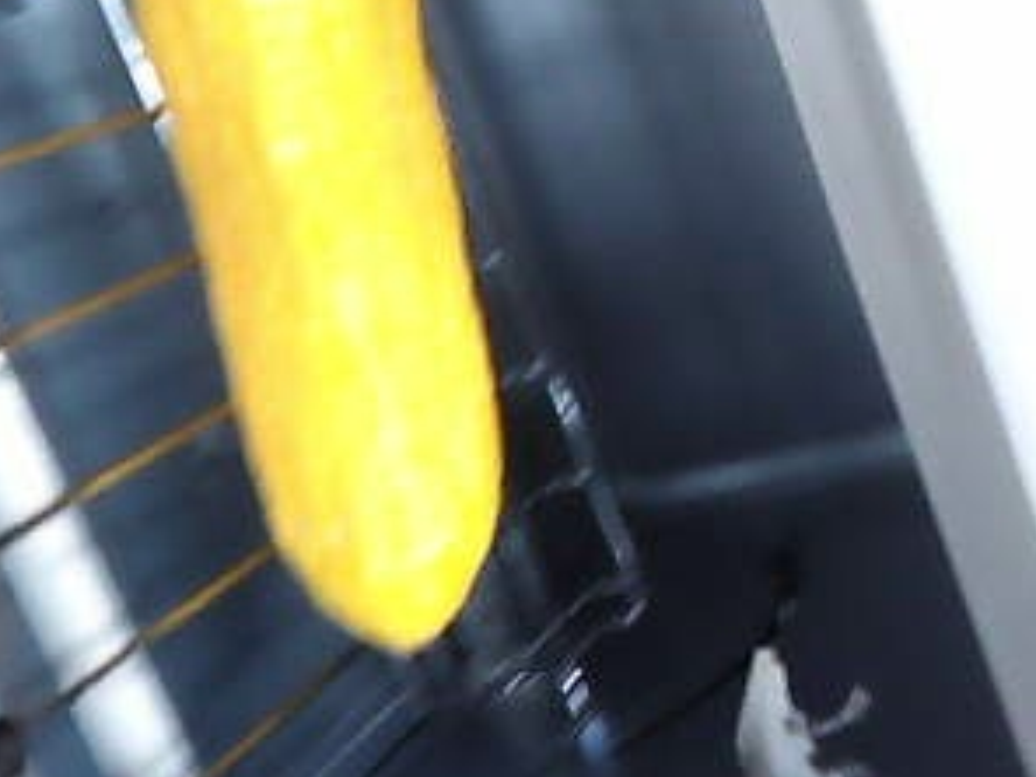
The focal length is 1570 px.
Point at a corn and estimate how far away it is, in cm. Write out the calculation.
Location: (306, 180)
Opposite edges: (192, 222), (458, 173)
Apparent size = √((458 − 192)² + (222 − 173)²) = 270 px
Actual size ≈ 4.0 cm
Depth = focal length × actual size / apparent size = 1570 × 4.0 / 270 = 23.3 cm
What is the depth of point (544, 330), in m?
0.40
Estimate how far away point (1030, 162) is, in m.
0.17
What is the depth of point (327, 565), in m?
0.23
